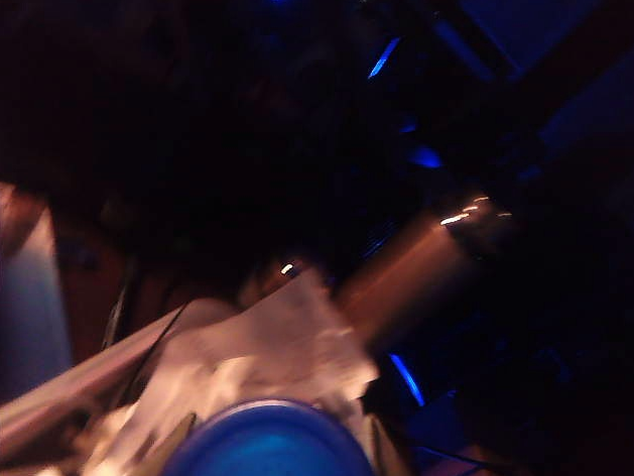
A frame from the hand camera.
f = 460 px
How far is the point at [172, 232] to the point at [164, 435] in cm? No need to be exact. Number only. 23
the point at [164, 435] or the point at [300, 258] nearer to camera point at [164, 435]
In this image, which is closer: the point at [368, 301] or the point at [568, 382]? point at [368, 301]
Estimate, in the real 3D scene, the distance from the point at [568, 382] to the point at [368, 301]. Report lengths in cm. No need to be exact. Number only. 169
